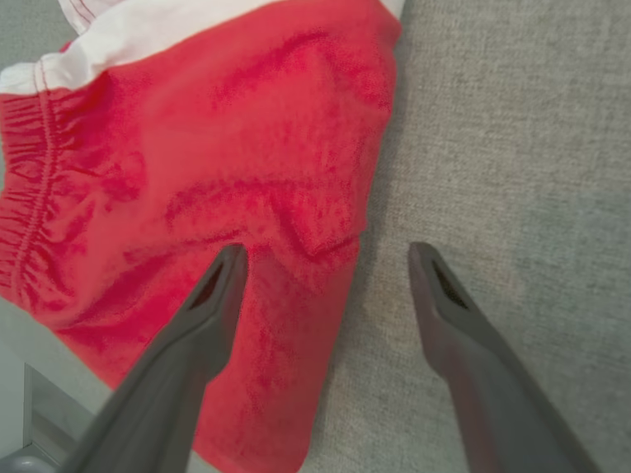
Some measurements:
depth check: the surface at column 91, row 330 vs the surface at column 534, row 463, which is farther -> surface at column 91, row 330
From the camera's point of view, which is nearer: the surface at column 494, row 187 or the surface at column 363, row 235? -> surface at column 494, row 187
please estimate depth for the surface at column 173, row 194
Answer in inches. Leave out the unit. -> 5.2
